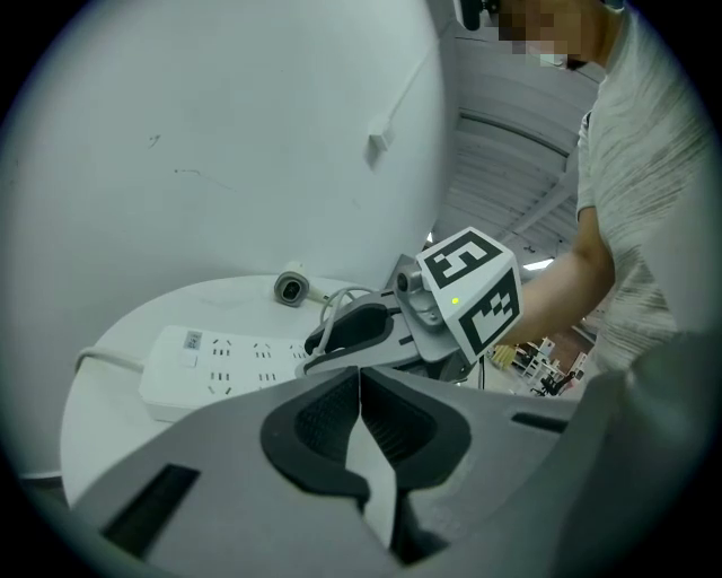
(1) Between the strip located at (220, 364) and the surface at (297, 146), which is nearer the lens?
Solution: strip located at (220, 364)
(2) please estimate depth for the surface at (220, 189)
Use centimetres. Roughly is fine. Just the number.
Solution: 24
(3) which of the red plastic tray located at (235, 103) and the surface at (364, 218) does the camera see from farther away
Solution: not visible
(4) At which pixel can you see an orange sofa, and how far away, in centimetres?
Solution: no orange sofa in view
